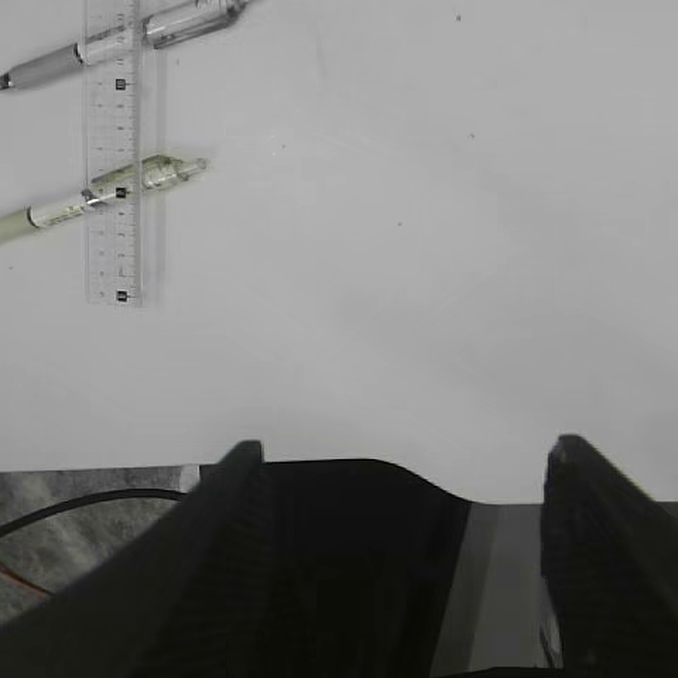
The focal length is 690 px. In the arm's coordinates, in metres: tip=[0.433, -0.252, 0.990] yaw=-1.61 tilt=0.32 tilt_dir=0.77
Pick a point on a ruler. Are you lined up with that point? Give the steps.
Ruler: pixel (110, 81)
Where the gripper would land: (498, 277)
Gap right in the image ≈ -0.185 m
Gap up in the image ≈ 0.088 m
Image right, in the arm's axes = (cos(yaw), sin(yaw)) = (cos(-1.61), sin(-1.61)) = (-0.039, -0.999)
Image up, in the arm's axes = (-sin(yaw), cos(yaw)) = (0.999, -0.039)
Move = gap right × image right + gap up × image up = -0.185 × (-0.039, -0.999) + 0.088 × (0.999, -0.039) = (0.095, 0.181) m
Target = tip + move = (0.433, -0.252) + (0.095, 0.181) = (0.528, -0.071) m
Distance to move = √(0.095² + 0.181²) = 0.204 m
Lined up (within 0.02 m)? 0.204 ≥ 0.02, so no
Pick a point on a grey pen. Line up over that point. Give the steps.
Grey pen: pixel (160, 27)
Where the gripper would land: (498, 277)
Gap right in the image ≈ -0.161 m
Gap up in the image ≈ 0.112 m
Image right, in the arm's axes = (cos(yaw), sin(yaw)) = (cos(-1.61), sin(-1.61)) = (-0.039, -0.999)
Image up, in the arm's axes = (-sin(yaw), cos(yaw)) = (0.999, -0.039)
Move = gap right × image right + gap up × image up = -0.161 × (-0.039, -0.999) + 0.112 × (0.999, -0.039) = (0.118, 0.156) m
Target = tip + move = (0.433, -0.252) + (0.118, 0.156) = (0.551, -0.096) m
Distance to move = √(0.118² + 0.156²) = 0.196 m
Already lined up (within 0.02 m)? 0.196 ≥ 0.02, so no
